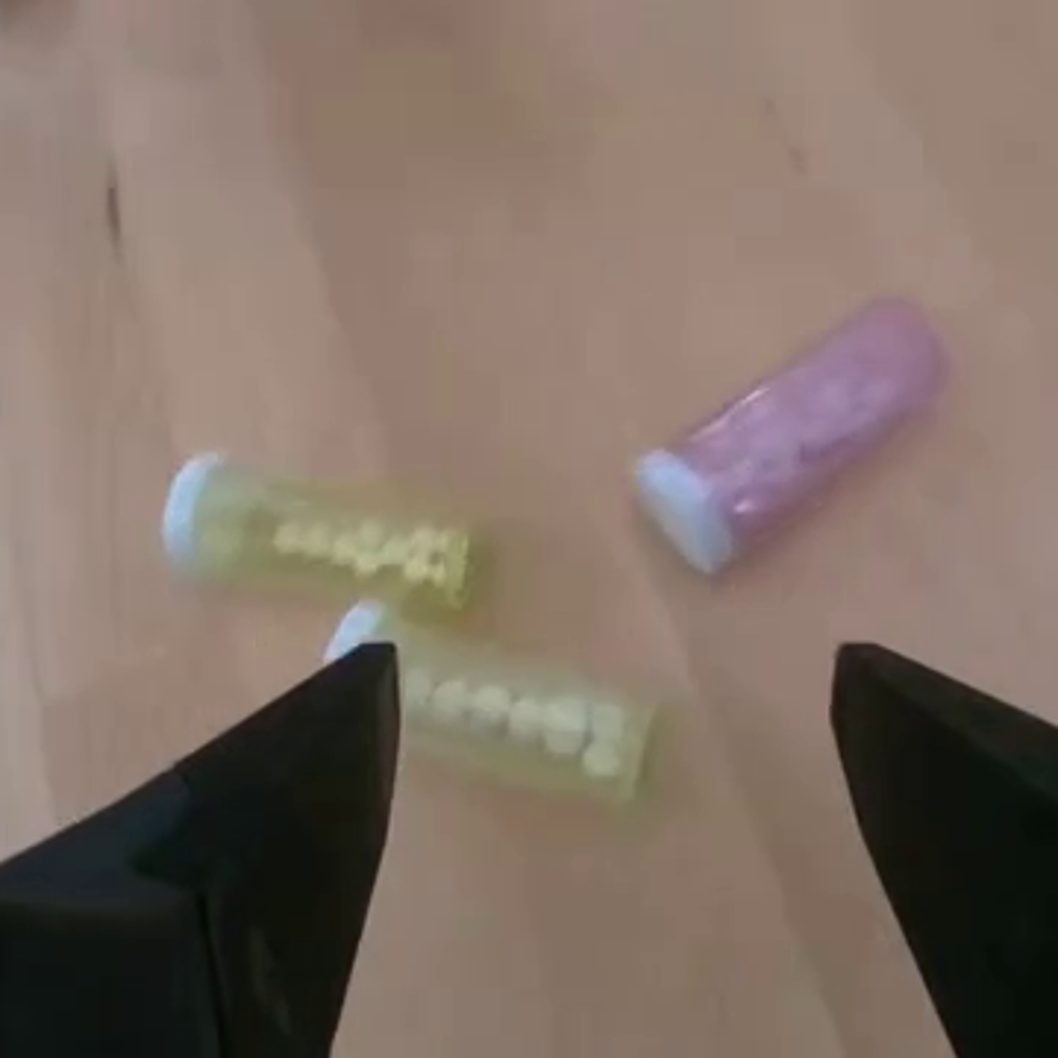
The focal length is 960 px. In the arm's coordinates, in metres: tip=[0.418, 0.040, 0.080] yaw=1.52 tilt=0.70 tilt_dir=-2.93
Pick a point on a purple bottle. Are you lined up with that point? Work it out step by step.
Purple bottle: at (745, 468)
Going straight down, the gripper lands at: (691, 758)
Gap right in the picture ≈ 0.013 m
Gap up in the picture ≈ 0.052 m
Picture right, in the arm's axes = (cos(yaw), sin(yaw)) = (cos(1.52), sin(1.52)) = (0.051, 0.999)
Picture up, in the arm's axes = (-sin(yaw), cos(yaw)) = (-0.999, 0.051)
Move = gap right * picture right + gap up * picture up = 0.013 * (0.051, 0.999) + 0.052 * (-0.999, 0.051) = (-0.051, 0.016) m
Goal = tip + move = (0.418, 0.040) + (-0.051, 0.016) = (0.367, 0.056) m
Length of the move = sqrt((-0.051)^2 + 0.016^2) = 0.053 m
Lined up (within 0.02 m)? 0.053 >= 0.02, so no
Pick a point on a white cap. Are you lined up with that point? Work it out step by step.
White cap: at (674, 489)
Going straight down, the gripper lands at: (691, 758)
Gap right in the picture ≈ 0.000 m
Gap up in the picture ≈ 0.048 m
Picture right, in the arm's axes = (cos(yaw), sin(yaw)) = (cos(1.52), sin(1.52)) = (0.051, 0.999)
Picture up, in the arm's axes = (-sin(yaw), cos(yaw)) = (-0.999, 0.051)
Move = gap right * picture right + gap up * picture up = 0.000 * (0.051, 0.999) + 0.048 * (-0.999, 0.051) = (-0.048, 0.002) m
Goal = tip + move = (0.418, 0.040) + (-0.048, 0.002) = (0.370, 0.042) m
Length of the move = sqrt((-0.048)^2 + 0.002^2) = 0.048 m
Lined up (within 0.02 m)? 0.048 >= 0.02, so no
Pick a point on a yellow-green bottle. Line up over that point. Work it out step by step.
Yellow-green bottle: at (268, 530)
Going straight down, the gripper lands at: (691, 758)
Gap right in the picture ≈ -0.090 m
Gap up in the picture ≈ 0.049 m
Picture right, in the arm's axes = (cos(yaw), sin(yaw)) = (cos(1.52), sin(1.52)) = (0.051, 0.999)
Picture up, in the arm's axes = (-sin(yaw), cos(yaw)) = (-0.999, 0.051)
Move = gap right * picture right + gap up * picture up = -0.090 * (0.051, 0.999) + 0.049 * (-0.999, 0.051) = (-0.054, -0.087) m
Goal = tip + move = (0.418, 0.040) + (-0.054, -0.087) = (0.364, -0.047) m
Length of the move = sqrt((-0.054)^2 + (-0.087)^2) = 0.102 m
Lined up to begin with (within 0.02 m)? 0.102 >= 0.02, so no
